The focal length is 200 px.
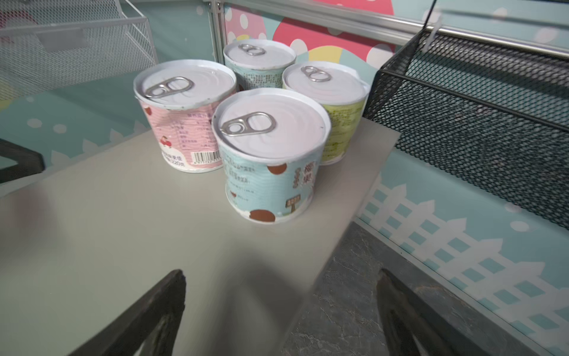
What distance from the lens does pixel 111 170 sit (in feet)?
0.561

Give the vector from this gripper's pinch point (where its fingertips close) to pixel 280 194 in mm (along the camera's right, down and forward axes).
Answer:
(1, -36, 31)

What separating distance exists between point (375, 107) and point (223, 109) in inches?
7.67

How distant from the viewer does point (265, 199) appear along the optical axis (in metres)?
0.128

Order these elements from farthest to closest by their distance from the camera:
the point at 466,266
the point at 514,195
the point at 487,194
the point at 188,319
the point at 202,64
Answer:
1. the point at 466,266
2. the point at 487,194
3. the point at 514,195
4. the point at 202,64
5. the point at 188,319

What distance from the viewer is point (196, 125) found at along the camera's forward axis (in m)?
0.149

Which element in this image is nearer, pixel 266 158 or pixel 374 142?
pixel 266 158

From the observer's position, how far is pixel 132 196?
6.09 inches

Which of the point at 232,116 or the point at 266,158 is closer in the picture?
the point at 266,158

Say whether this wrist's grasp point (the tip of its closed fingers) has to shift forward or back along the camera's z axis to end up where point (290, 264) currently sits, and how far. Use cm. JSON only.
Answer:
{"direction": "forward", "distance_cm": 3.4}

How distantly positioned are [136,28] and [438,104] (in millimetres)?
467

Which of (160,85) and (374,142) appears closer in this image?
(160,85)

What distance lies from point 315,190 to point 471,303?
1.849ft

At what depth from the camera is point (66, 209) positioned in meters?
0.143

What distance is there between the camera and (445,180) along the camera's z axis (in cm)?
39.9

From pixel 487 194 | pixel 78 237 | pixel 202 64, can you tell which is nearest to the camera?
pixel 78 237

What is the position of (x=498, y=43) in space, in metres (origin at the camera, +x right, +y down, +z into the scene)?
(0.275, -0.149, 0.250)

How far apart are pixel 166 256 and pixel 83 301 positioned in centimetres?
4.2

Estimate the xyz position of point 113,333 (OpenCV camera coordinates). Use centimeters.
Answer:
(-4.6, 4.3, 5.5)

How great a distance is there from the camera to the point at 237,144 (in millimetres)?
113

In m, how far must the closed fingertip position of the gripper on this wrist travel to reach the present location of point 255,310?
0.031

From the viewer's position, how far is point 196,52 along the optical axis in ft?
1.970

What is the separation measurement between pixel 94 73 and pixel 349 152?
0.435 meters

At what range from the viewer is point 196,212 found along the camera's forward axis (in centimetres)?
14.9

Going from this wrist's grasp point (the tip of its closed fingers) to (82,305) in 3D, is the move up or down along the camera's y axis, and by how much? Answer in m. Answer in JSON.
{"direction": "down", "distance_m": 0.018}

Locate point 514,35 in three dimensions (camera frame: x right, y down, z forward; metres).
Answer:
(0.311, -0.166, 0.263)

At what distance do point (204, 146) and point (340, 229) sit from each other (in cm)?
12.2
